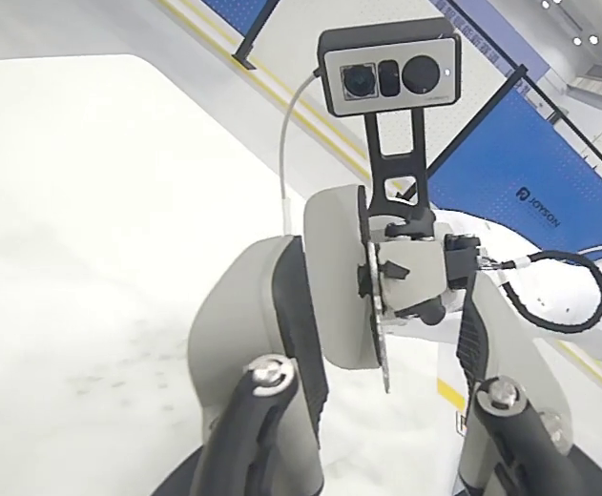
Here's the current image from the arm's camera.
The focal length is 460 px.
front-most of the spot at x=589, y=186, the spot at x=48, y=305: The spot at x=48, y=305
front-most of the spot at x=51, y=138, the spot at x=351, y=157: The spot at x=51, y=138
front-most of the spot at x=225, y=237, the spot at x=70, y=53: The spot at x=225, y=237
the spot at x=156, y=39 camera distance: 2.54 meters
